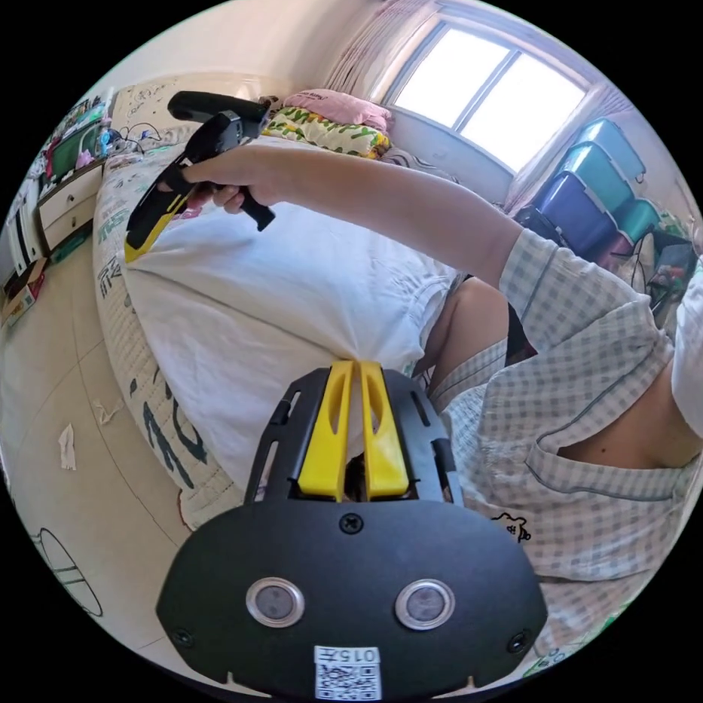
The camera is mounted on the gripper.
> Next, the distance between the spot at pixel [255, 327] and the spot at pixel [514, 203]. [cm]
184.9 cm
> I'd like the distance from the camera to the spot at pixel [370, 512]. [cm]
4.6 cm
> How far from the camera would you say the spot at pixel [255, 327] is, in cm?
17.4 cm
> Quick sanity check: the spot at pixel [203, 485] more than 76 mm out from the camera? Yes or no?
Yes
